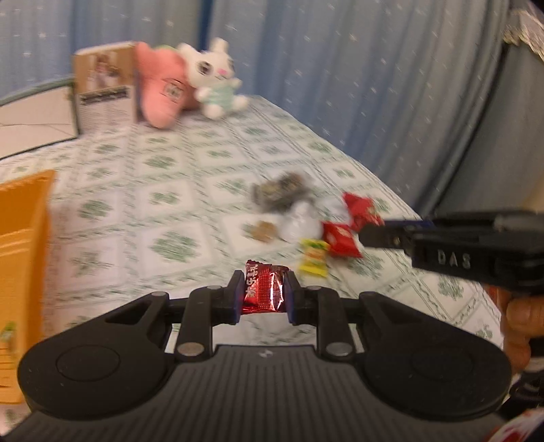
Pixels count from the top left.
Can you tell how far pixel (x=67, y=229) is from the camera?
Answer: 24.8 cm from the camera.
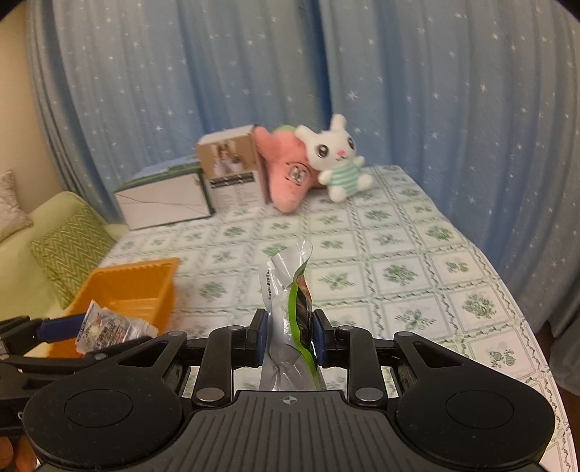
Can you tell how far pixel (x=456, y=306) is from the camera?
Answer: 32.2 cm from the camera.
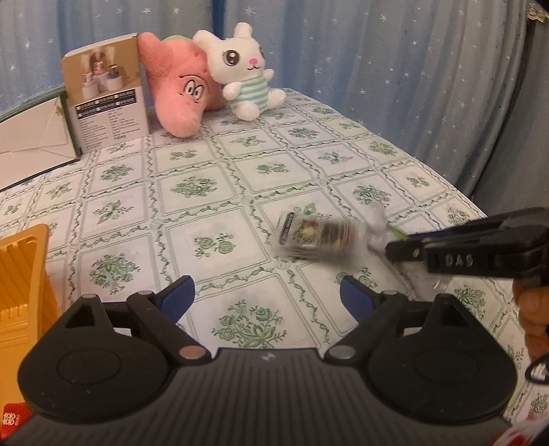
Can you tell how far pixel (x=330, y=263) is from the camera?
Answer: 22.6 cm from the camera.
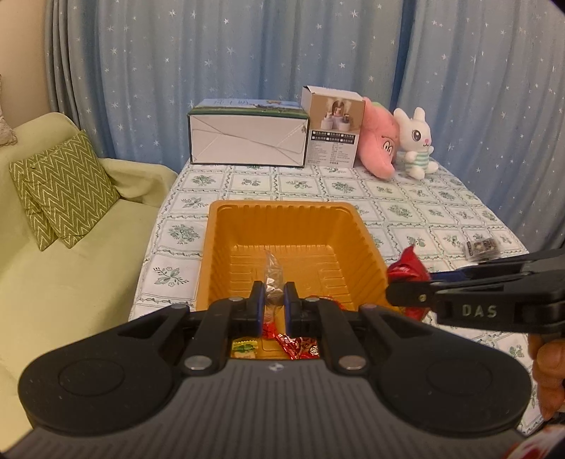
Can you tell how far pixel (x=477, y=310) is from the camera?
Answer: 9.8 cm from the camera.
